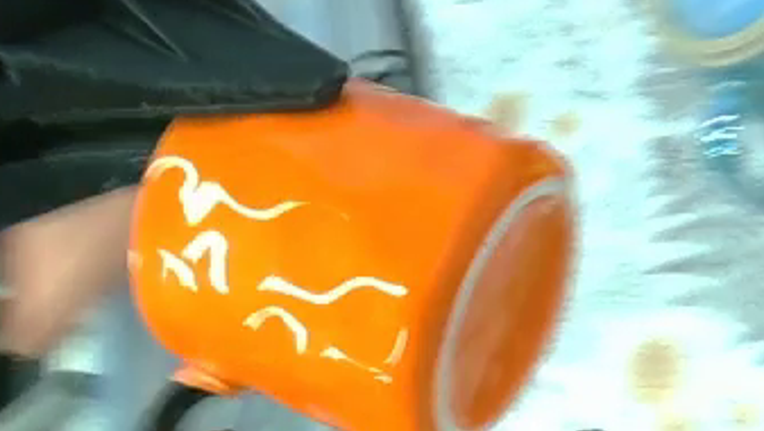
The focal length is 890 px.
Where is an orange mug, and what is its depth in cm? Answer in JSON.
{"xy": [359, 262], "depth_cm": 18.1}
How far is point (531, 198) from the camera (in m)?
0.185
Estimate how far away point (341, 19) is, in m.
0.754
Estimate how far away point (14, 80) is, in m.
0.203
